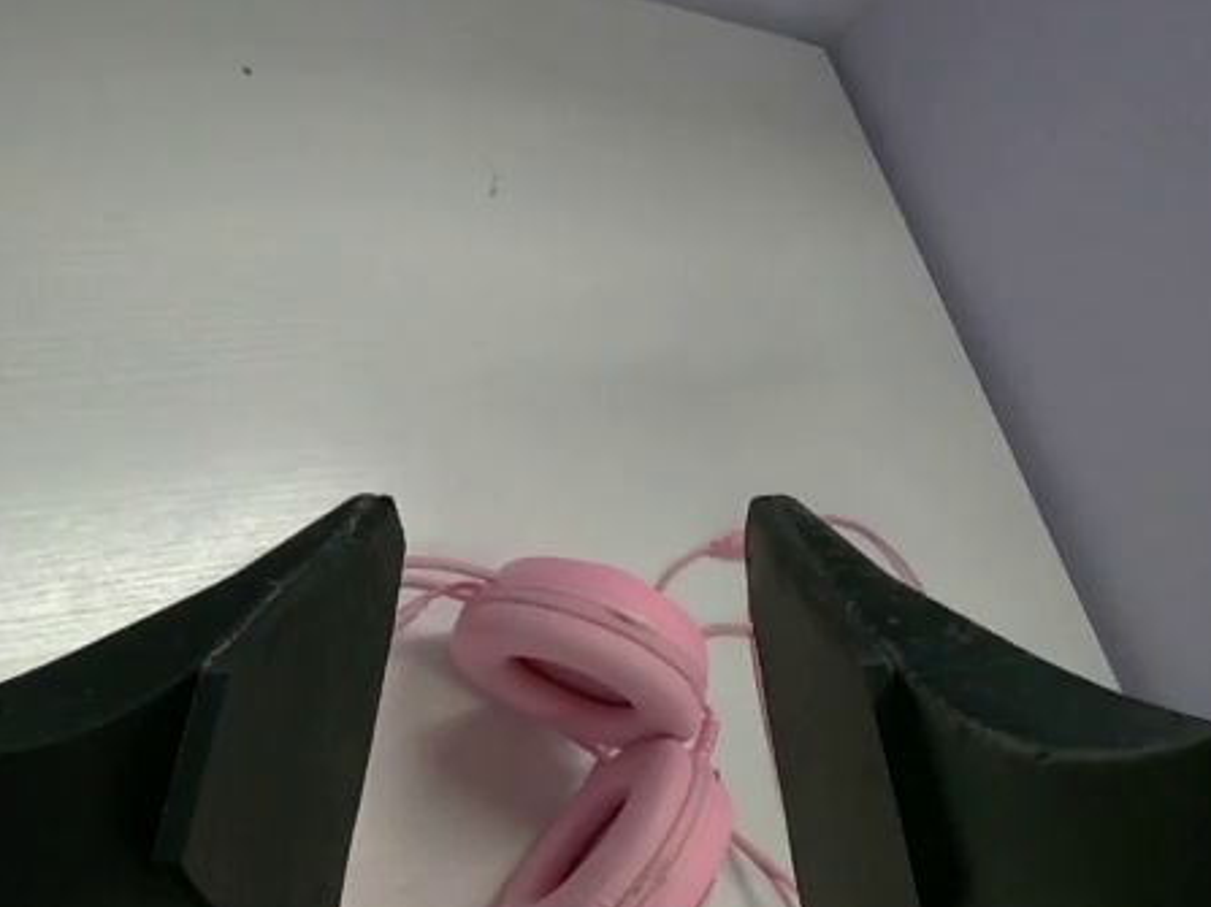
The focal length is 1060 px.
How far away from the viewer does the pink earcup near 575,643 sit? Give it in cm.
39.9
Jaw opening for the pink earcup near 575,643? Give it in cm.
9.7
